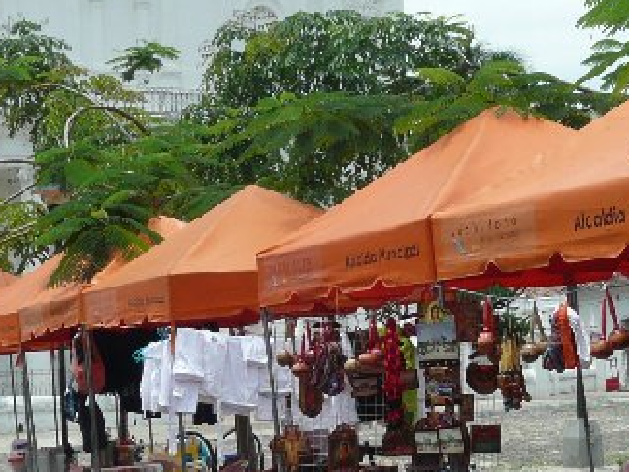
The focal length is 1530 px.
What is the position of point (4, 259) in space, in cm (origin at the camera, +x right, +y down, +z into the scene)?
(-427, 32, 2111)

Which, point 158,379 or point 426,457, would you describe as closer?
point 426,457

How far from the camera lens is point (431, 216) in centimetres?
800

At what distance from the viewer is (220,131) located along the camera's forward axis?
63.5ft

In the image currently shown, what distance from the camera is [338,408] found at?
13.2 m

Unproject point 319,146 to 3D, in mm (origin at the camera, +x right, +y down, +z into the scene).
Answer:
(40, -730, 12500)

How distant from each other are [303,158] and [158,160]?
1887 mm

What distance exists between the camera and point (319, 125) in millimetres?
12412

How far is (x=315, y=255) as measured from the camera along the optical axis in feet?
30.1

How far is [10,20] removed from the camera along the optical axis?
45898mm

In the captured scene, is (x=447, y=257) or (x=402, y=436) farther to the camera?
(x=402, y=436)

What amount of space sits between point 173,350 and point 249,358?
39.8 inches

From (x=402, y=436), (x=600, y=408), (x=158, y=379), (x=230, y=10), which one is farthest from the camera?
(x=230, y=10)

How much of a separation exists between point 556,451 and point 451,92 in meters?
16.5

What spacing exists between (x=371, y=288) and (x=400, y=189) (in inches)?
24.5

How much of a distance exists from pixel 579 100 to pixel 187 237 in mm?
3149

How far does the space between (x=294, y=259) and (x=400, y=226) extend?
148 cm

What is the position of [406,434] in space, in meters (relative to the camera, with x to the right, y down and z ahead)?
(0.66, 1.43, 11.05)

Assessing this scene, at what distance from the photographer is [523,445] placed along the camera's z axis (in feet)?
93.2

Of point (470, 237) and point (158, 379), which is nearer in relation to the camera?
point (470, 237)

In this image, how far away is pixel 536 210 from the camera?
702 cm

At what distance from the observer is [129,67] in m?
23.8

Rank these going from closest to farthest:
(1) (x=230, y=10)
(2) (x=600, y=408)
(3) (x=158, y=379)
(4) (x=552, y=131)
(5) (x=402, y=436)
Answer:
(4) (x=552, y=131) < (5) (x=402, y=436) < (3) (x=158, y=379) < (2) (x=600, y=408) < (1) (x=230, y=10)
